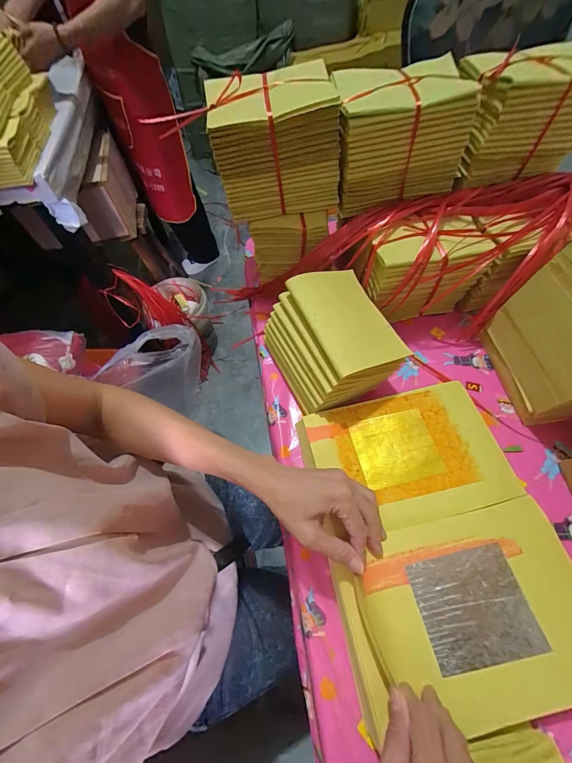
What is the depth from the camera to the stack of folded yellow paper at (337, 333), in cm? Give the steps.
Opposite edges: (293, 277), (364, 394)
True span across the line of sight ≈ 19.0 cm
Apparent span = √((364 - 293)² + (394 - 277)²) = 137 px
Focal length ≈ 310 px
Distance from the camera = focal length × true span / apparent span = 310 × 19.0 / 137 = 43.0 cm
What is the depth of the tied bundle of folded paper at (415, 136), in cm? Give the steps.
Opposite edges: (350, 68), (350, 218)
True span across the line of sight ≈ 20.7 cm
Apparent span = 218 - 68 = 150 px
Distance from the camera = focal length × true span / apparent span = 310 × 20.7 / 150 = 42.8 cm
